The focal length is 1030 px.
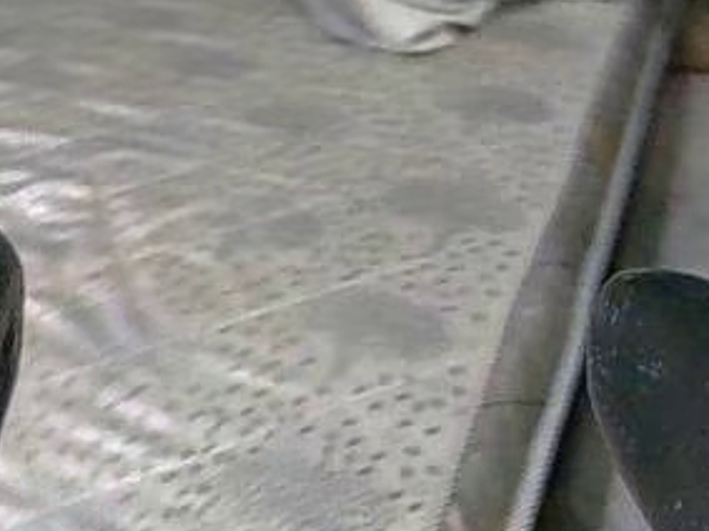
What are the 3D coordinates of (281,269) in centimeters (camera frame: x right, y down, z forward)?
(-5.5, 0.3, 73.9)

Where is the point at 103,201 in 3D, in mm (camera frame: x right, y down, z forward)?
(-204, -52, 809)

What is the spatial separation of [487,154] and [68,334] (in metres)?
0.37

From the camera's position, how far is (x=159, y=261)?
2.454ft

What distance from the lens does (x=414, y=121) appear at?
891 millimetres

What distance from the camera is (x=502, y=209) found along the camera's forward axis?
79.3cm

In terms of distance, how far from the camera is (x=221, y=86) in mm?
947

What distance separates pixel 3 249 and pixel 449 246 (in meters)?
0.67

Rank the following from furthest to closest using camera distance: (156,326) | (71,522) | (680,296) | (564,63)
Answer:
(564,63), (156,326), (71,522), (680,296)

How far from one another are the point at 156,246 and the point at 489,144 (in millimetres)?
293

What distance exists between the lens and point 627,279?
4.13 inches

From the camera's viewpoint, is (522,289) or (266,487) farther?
(522,289)

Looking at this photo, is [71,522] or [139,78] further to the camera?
[139,78]

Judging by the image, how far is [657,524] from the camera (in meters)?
0.10

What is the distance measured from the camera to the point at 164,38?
103.2 cm

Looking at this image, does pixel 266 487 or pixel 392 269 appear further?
pixel 392 269

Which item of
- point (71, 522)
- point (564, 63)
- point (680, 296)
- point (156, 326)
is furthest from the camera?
point (564, 63)

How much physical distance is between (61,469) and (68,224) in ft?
0.81

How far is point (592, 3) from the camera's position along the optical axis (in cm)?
106.1

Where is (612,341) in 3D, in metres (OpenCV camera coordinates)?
(0.025, 0.008, 0.105)

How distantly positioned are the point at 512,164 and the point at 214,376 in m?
0.32

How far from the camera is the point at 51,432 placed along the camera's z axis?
62.2cm

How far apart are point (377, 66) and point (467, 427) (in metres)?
0.45
